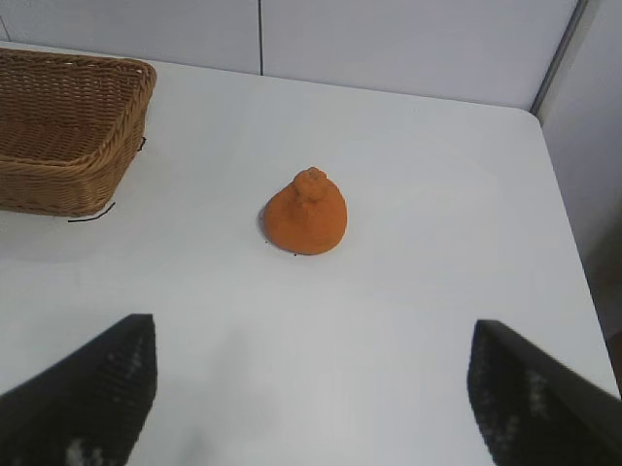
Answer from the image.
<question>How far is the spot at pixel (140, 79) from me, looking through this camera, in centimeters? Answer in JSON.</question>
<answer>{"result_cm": 54.4}</answer>
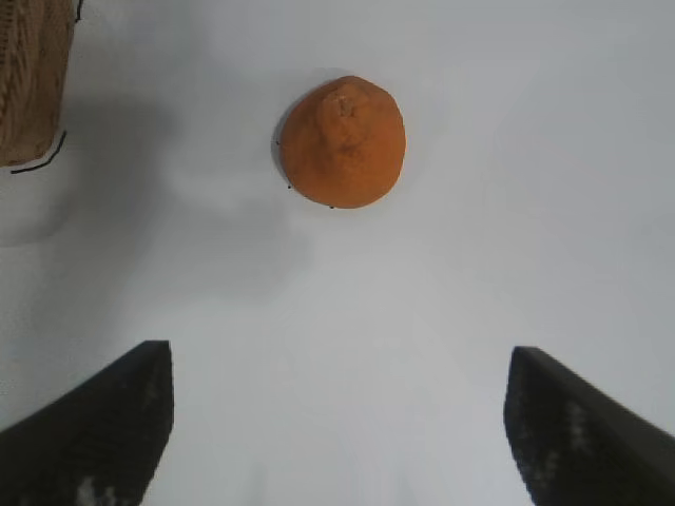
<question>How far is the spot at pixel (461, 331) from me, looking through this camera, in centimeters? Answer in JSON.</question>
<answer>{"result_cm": 35.9}</answer>
